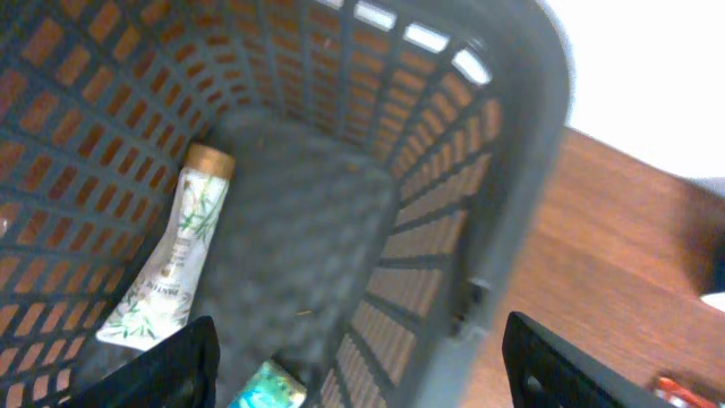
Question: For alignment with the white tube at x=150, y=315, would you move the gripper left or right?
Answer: left

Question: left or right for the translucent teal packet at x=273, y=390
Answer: left

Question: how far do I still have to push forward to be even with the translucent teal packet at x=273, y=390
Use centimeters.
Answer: 16.3 centimetres

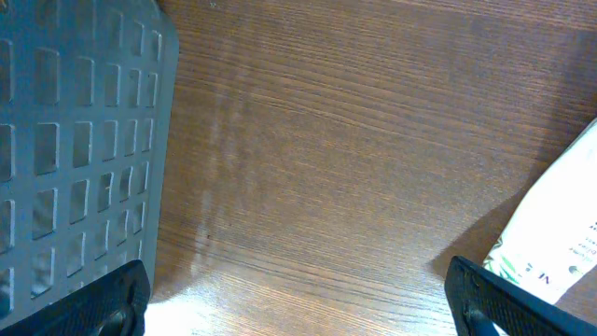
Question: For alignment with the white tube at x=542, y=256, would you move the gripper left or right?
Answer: right

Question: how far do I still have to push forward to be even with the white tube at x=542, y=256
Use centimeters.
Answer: 12.4 centimetres

